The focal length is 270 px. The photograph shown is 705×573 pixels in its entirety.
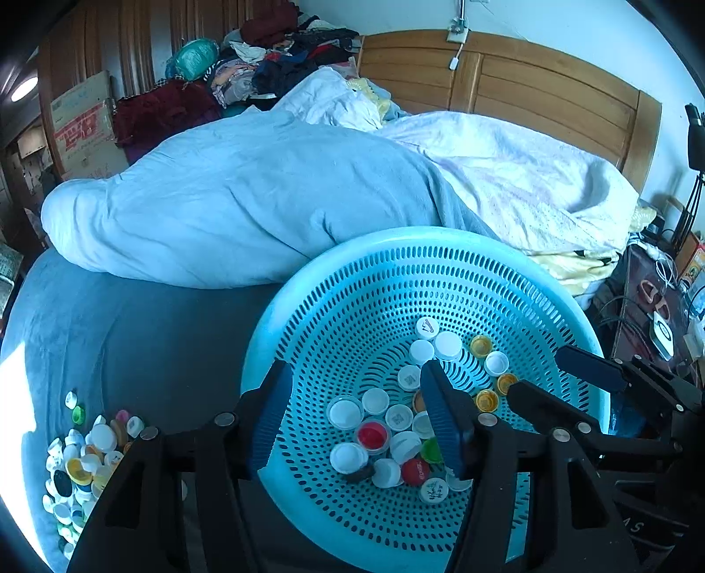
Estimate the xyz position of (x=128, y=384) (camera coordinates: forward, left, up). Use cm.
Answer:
(29.4, 34.6, -13.2)

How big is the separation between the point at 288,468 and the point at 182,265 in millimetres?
409

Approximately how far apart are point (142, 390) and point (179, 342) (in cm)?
10.1

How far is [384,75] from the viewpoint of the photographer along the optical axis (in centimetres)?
97.4

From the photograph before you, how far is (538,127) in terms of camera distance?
61.9 cm

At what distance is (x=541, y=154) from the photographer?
0.467 m

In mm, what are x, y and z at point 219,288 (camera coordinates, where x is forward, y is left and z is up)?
(431, 232, 19)

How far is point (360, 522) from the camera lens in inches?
6.29

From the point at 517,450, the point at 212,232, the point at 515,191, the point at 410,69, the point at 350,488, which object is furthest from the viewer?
the point at 410,69

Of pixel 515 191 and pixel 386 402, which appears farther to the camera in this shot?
pixel 515 191

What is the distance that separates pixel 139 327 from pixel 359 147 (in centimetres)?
54.3

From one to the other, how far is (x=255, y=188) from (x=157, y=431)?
502 mm

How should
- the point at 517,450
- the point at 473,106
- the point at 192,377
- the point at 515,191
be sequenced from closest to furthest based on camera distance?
the point at 517,450 < the point at 192,377 < the point at 515,191 < the point at 473,106

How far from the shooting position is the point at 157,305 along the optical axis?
0.406 meters

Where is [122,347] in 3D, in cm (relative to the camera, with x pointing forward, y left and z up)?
(33.9, 40.2, -8.4)

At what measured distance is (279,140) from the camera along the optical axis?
2.261 feet

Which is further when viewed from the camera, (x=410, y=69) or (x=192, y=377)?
(x=410, y=69)

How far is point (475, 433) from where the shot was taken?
69mm

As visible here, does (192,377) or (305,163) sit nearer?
(192,377)

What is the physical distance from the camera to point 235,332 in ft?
1.234

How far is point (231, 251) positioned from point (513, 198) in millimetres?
497

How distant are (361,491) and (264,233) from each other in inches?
15.96

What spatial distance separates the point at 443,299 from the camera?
0.355 metres
